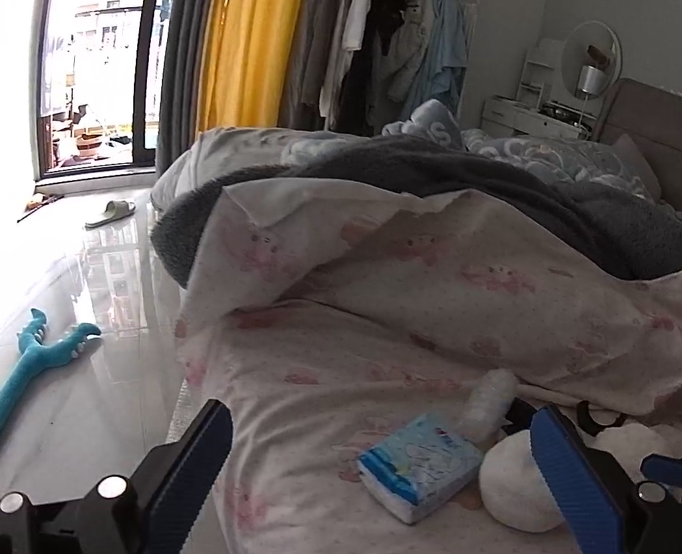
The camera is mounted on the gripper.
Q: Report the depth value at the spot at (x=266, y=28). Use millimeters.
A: 1619
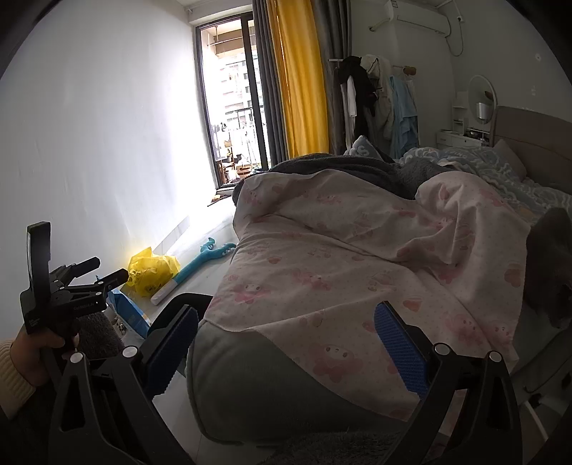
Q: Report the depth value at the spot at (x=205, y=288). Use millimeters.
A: 1093
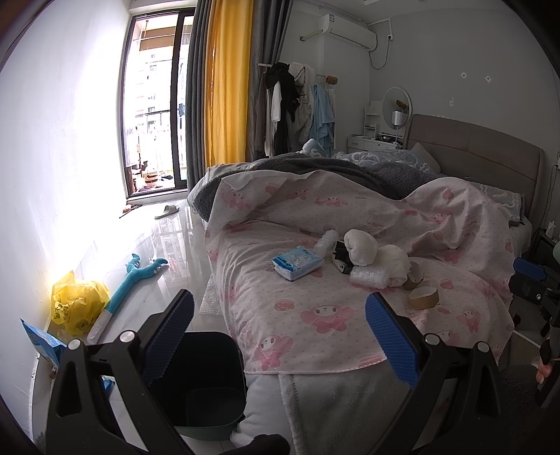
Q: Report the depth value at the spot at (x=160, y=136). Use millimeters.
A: 2132
